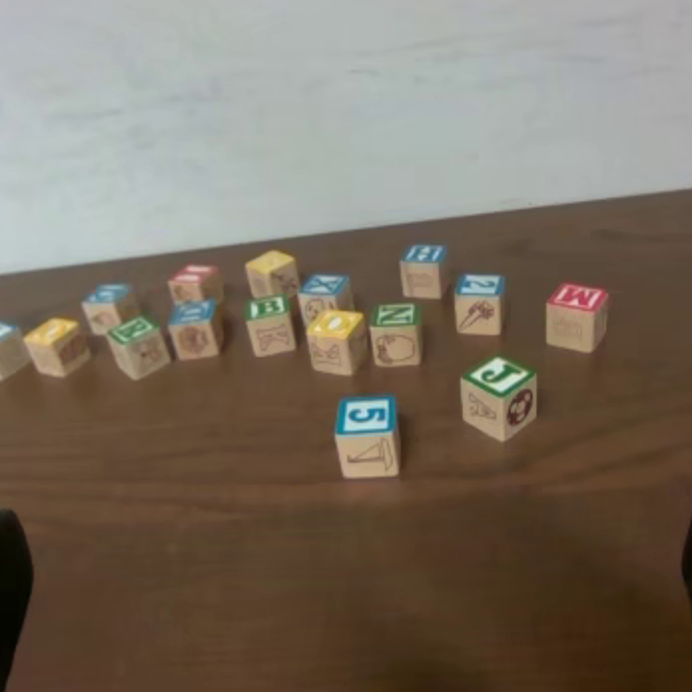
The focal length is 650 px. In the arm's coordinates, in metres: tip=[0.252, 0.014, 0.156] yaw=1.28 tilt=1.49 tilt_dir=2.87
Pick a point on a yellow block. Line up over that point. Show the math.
Yellow block: at (336, 324)
Spot straight below the gripper: below the picture
Gap right in the picture ≈ -0.029 m
Gap up in the picture ≈ 0.296 m
Picture right, in the arm's axes = (cos(yaw), sin(yaw)) = (cos(1.28), sin(1.28)) = (0.287, 0.958)
Picture up, in the arm's axes = (-sin(yaw), cos(yaw)) = (-0.958, 0.287)
Move = gap right × picture right + gap up × picture up = -0.029 × (0.287, 0.958) + 0.296 × (-0.958, 0.287) = (-0.292, 0.057) m
Goal = tip + move = (0.252, 0.014) + (-0.292, 0.057) = (-0.040, 0.071) m
Distance to move = √((-0.292)² + 0.057²) = 0.298 m
Lined up before moving (within 0.02 m)? 0.298 ≥ 0.02, so no
